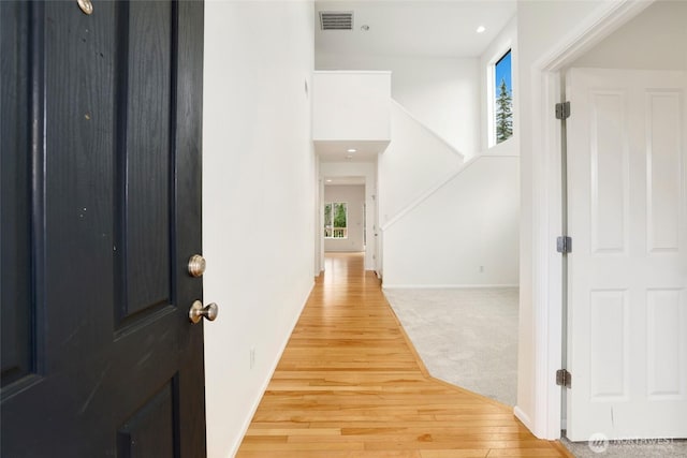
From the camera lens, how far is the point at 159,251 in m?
0.71

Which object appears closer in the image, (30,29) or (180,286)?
(30,29)

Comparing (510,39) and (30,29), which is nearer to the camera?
(30,29)

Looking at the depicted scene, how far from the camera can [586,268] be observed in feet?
5.23

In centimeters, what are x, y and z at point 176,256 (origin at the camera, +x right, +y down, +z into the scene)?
(-43, 7, 78)

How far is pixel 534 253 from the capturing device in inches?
65.8

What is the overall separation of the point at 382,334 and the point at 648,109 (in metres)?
2.58

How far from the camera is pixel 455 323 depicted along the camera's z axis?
3479mm

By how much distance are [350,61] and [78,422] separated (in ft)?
29.5

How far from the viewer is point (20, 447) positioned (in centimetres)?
39

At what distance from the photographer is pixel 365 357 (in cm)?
255

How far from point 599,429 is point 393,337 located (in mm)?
1655

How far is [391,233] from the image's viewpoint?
5359 mm

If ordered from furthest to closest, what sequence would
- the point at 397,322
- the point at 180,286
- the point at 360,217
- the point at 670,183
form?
the point at 360,217 → the point at 397,322 → the point at 670,183 → the point at 180,286

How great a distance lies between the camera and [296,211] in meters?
3.60

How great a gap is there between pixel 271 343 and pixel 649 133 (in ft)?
8.56

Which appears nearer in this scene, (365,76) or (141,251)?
(141,251)

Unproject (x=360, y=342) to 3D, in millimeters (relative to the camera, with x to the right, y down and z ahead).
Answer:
(158, 1081, 2875)

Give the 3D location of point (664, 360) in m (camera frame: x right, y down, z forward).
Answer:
(1.69, 0.69, 1.59)

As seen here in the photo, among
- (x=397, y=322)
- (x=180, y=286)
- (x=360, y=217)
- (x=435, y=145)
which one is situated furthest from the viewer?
(x=360, y=217)

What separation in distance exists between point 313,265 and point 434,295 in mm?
2261

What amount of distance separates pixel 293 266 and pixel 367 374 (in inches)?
57.2

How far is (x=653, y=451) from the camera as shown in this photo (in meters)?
1.53
